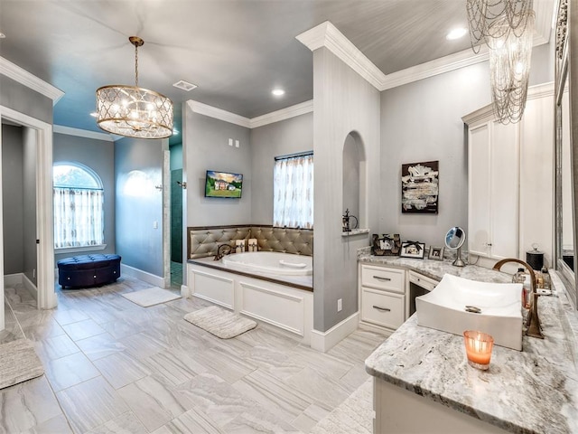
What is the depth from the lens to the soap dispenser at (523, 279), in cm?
155.6
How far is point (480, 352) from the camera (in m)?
0.939
